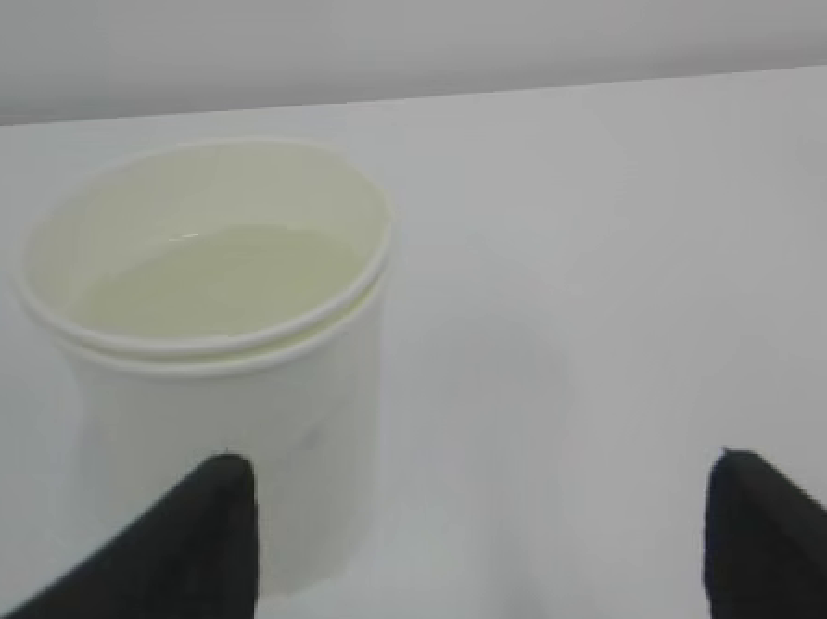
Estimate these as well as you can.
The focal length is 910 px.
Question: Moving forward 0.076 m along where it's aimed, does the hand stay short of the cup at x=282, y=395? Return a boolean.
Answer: false

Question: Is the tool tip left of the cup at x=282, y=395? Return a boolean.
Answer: false

